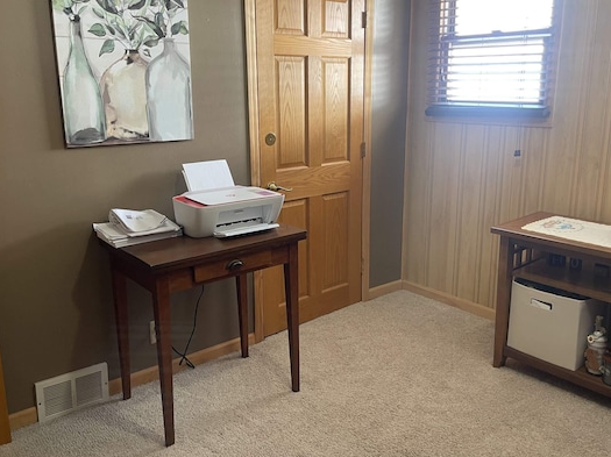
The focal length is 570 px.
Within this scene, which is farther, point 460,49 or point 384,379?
point 460,49

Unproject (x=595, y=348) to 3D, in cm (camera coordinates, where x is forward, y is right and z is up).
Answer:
(247, 127, -53)

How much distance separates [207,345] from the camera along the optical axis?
2.95 m

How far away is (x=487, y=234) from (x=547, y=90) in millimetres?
886

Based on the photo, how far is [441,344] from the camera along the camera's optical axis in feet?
10.1

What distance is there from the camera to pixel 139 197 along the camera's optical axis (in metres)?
2.57

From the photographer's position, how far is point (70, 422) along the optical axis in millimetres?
2449

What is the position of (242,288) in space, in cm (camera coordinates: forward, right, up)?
(291, -32, -31)

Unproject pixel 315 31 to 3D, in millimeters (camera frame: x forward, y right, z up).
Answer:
(3047, 57, 1066)

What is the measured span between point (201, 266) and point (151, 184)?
598 mm

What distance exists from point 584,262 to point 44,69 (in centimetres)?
260

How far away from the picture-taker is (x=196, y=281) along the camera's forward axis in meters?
2.23

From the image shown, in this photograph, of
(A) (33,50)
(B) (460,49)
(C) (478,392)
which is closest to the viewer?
(A) (33,50)

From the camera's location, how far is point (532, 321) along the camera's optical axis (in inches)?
104

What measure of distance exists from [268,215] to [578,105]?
167 cm

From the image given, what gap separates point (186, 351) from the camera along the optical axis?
2.88m

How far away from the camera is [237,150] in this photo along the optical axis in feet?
9.39

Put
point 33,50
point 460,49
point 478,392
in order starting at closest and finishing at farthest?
point 33,50, point 478,392, point 460,49

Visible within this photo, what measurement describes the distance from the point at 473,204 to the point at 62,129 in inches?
89.3

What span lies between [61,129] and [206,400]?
4.34 feet

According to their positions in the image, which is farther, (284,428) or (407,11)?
(407,11)

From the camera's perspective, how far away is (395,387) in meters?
2.66

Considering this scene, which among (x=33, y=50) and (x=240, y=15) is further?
(x=240, y=15)
